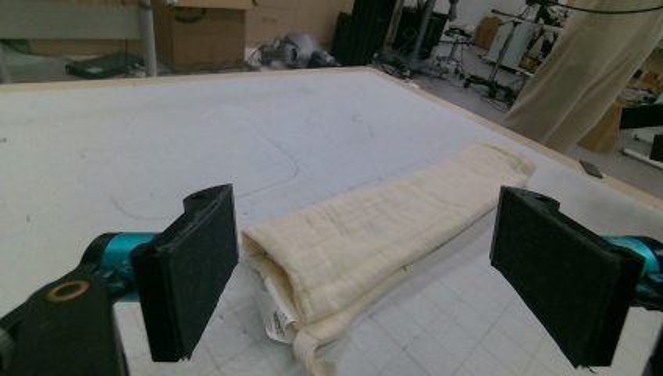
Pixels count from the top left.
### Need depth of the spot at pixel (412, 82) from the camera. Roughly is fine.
Roughly 318 centimetres

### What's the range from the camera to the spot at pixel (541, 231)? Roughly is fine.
Roughly 8 centimetres

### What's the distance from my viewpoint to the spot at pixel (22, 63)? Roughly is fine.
Roughly 186 centimetres

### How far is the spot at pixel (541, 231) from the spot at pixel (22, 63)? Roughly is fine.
Roughly 259 centimetres

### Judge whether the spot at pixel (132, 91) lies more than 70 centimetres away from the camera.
No

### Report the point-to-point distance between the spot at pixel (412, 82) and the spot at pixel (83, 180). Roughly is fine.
Roughly 324 centimetres

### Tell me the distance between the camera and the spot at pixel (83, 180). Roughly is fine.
Roughly 23 centimetres

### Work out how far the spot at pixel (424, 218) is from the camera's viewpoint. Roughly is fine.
Roughly 24 centimetres

